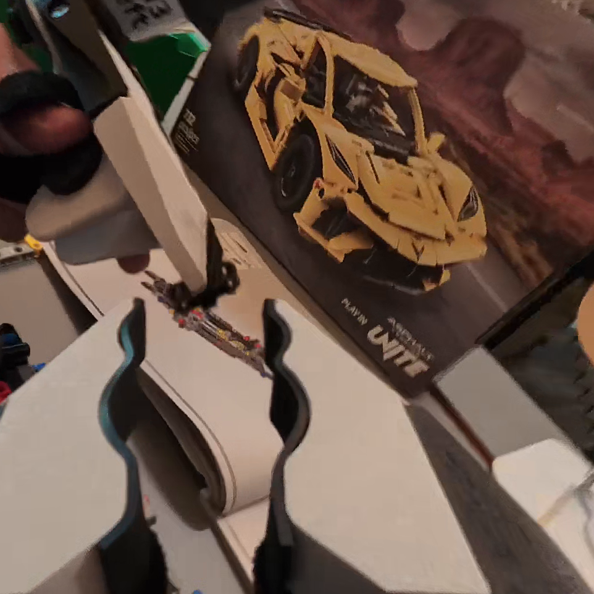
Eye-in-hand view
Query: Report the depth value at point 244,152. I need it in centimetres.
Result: About 51.2 cm from the camera.
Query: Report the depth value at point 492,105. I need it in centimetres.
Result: About 39.6 cm from the camera.
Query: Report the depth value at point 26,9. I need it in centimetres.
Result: About 22.2 cm from the camera.
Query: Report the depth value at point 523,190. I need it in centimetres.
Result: About 38.8 cm from the camera.
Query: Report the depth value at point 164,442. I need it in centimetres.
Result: About 26.0 cm from the camera.
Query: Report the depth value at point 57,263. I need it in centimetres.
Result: About 30.8 cm from the camera.
